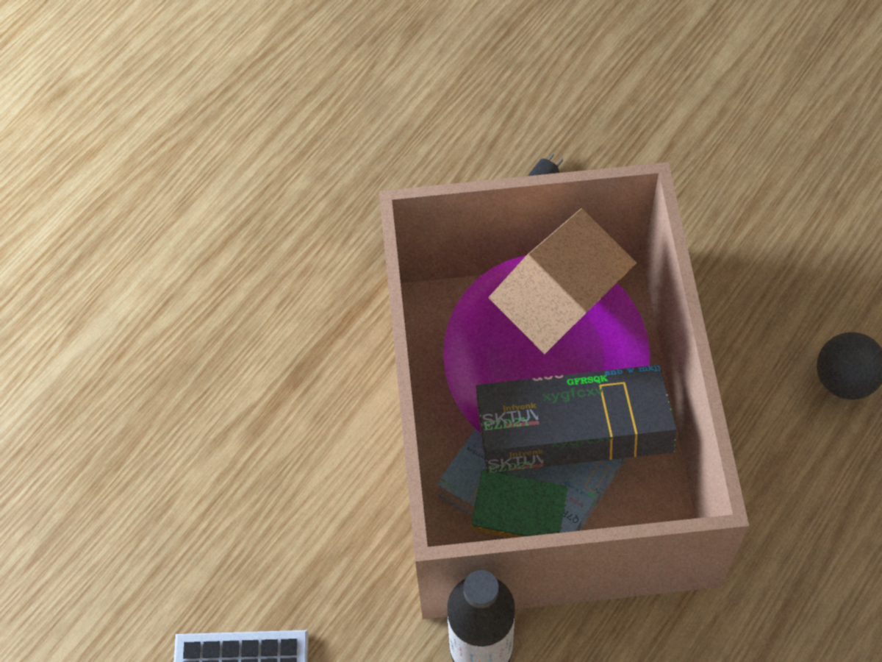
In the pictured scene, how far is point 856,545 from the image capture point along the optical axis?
55.86 inches

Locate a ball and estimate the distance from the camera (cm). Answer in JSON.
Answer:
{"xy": [850, 365], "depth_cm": 144.3}

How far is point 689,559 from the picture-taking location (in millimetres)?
1317

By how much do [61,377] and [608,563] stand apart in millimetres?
639

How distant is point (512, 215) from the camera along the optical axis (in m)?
1.48

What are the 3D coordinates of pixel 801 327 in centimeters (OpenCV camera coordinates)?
(39.6, -0.4, 154.1)

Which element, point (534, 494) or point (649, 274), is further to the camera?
point (649, 274)

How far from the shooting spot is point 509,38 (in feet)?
5.74

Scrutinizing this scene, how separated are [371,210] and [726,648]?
63.2 centimetres

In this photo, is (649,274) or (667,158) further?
(667,158)

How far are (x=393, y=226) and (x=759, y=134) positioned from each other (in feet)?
1.68

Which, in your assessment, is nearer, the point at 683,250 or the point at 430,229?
the point at 683,250

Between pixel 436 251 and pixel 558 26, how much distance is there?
0.40 m

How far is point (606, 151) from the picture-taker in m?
1.66

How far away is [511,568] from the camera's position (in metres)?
1.29

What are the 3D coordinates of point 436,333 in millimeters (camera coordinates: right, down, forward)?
(-4, 3, 1546)

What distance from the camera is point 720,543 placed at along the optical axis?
1.29m

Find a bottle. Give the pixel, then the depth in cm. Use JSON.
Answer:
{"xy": [481, 619], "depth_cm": 123.1}

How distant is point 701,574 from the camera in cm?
135.9
